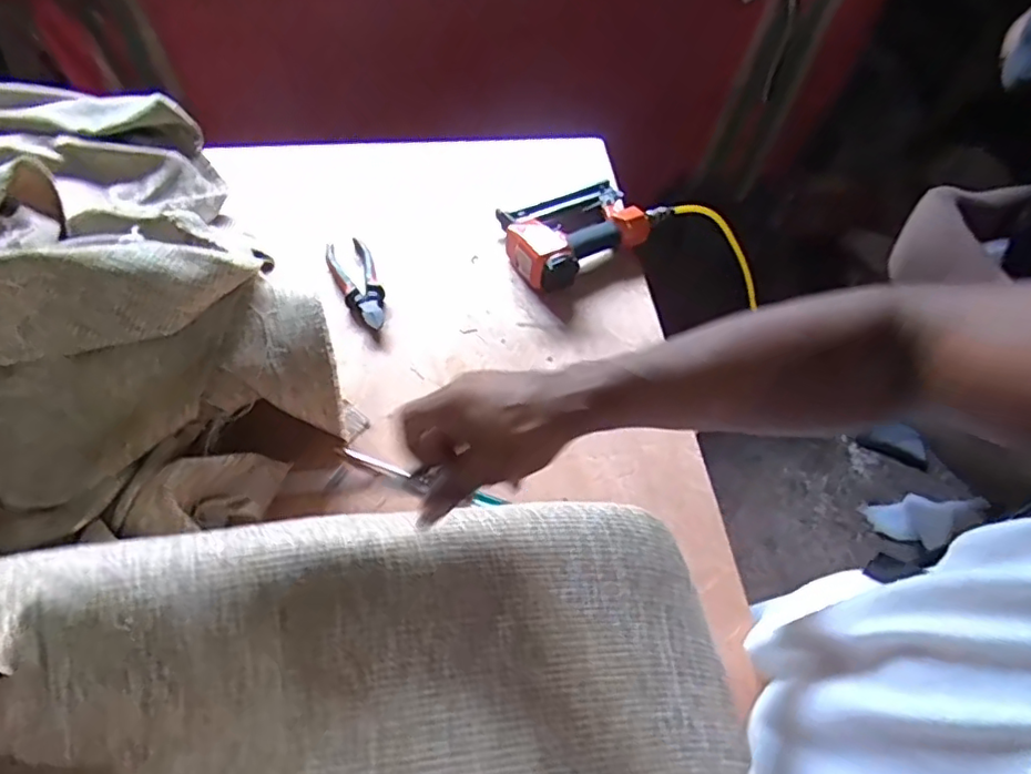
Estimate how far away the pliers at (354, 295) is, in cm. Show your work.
Edges: (334, 245), (367, 328)
True size across the view ≈ 11.9 cm
Size in pixels = √((367 - 334)² + (328 - 245)²) = 89 px
Focal length ≈ 650 px
Distance from the camera = focal length × true size / size in pixels = 650 × 11.9 / 89 = 86.9 cm
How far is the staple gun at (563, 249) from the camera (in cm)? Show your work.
Edges: (507, 256), (650, 219)
True size across the view ≈ 20.9 cm
Size in pixels = √((650 - 507)² + (256 - 219)²) = 148 px
Distance from the camera = focal length × true size / size in pixels = 650 × 20.9 / 148 = 91.8 cm
